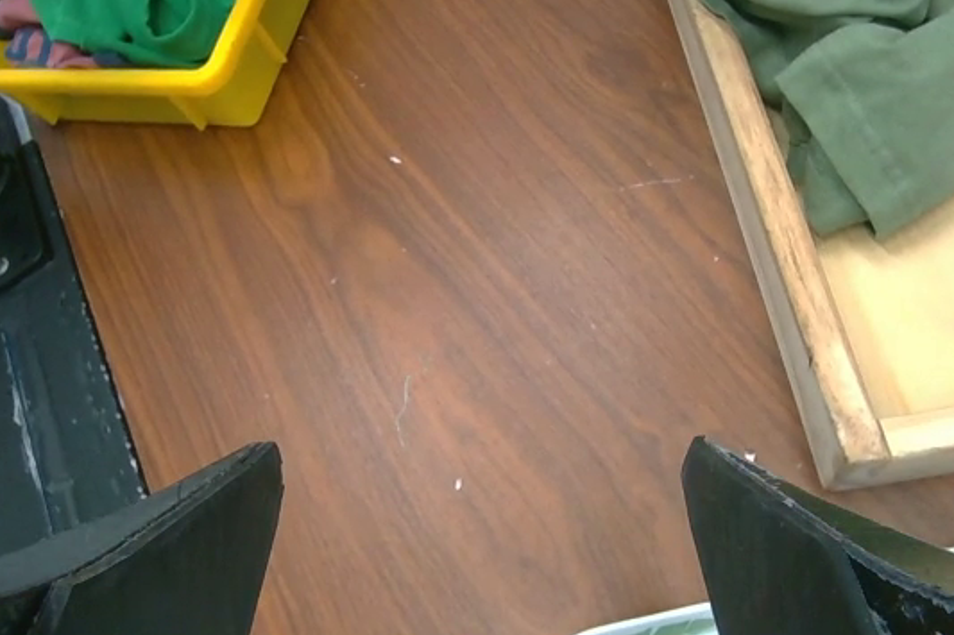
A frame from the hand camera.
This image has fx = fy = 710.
teleop check: sideways distance from claw to the tray at <911, 333>?
A: left: 194 millimeters B: right: 194 millimeters
B
whats the distance to the green fabric at <895, 43> from the gripper fingers
A: 277 millimeters B: 687 millimeters C: 1082 millimeters D: 436 millimeters
A
Along the direction of approach, how far does the tray at <911, 333> lie ahead of the tips?
A: 205 millimeters B: 87 millimeters C: 134 millimeters
C
